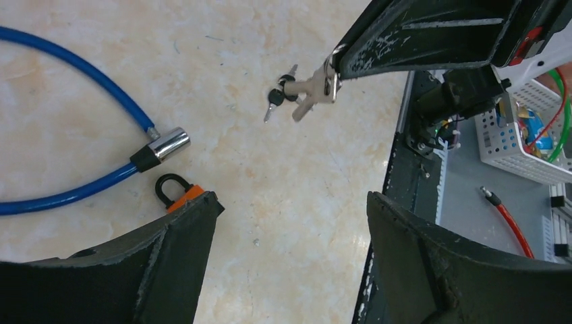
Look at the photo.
The gripper's remaining advance to be level with the thin metal key at [274, 94] is 253 mm.
To be in line with the thin metal key at [274, 94], the fingertips should slide 23 mm left.
